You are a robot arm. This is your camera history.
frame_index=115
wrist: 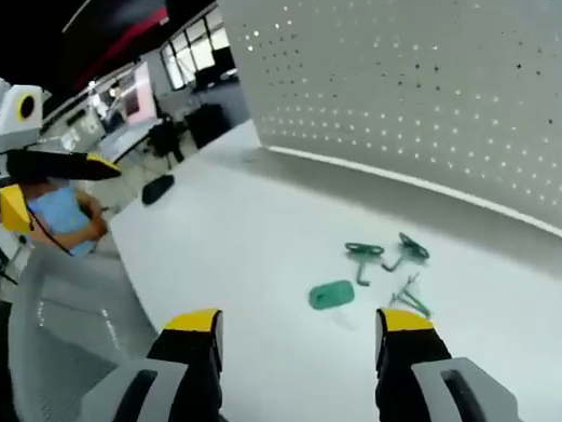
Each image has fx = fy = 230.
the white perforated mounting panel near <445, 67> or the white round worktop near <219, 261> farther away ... The white round worktop.
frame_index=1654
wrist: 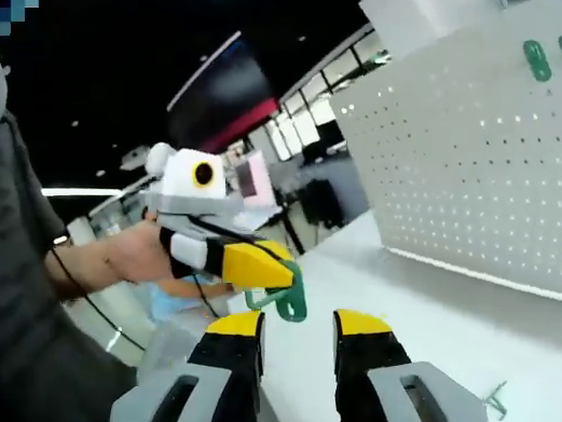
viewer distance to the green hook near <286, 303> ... 14.4 centimetres.
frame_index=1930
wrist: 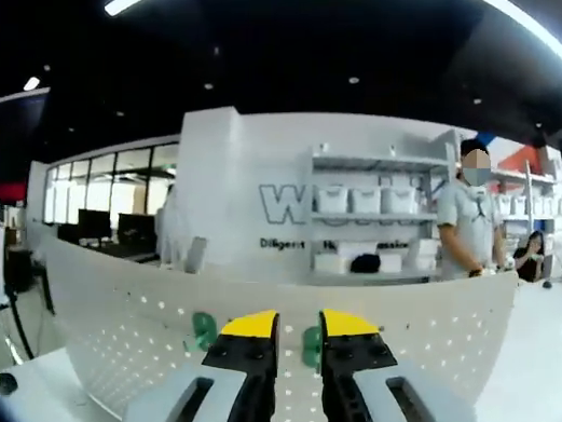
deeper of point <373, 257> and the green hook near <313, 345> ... Point <373, 257>.
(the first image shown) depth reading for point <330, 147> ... 38.0 centimetres.
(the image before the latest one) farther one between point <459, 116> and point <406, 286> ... Point <406, 286>.
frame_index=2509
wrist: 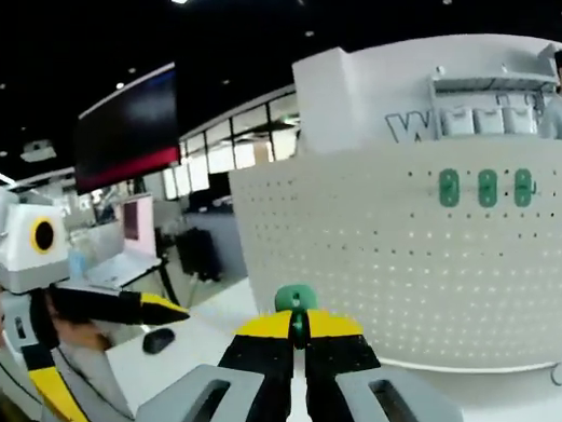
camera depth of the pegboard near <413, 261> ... 26.4 centimetres.
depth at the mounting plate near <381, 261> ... 29.5 centimetres.
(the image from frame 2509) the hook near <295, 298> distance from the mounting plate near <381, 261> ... 21.5 centimetres.
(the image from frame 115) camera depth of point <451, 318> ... 15.4 centimetres.
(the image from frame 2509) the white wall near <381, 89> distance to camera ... 228.5 centimetres.
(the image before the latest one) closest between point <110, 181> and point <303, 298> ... Point <303, 298>.
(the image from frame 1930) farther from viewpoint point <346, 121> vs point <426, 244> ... Point <346, 121>.
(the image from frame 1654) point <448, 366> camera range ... 18.1 centimetres.
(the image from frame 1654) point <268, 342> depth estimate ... 39.5 centimetres.
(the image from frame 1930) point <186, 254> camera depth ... 246.2 centimetres.
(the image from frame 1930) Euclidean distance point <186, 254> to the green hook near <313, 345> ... 258.4 centimetres.
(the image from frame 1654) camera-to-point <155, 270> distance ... 22.6 centimetres.
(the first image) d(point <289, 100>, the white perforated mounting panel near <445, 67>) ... 26.4 centimetres.
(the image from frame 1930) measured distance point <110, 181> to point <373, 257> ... 473.1 centimetres.
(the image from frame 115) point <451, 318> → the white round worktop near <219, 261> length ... 27.9 centimetres.
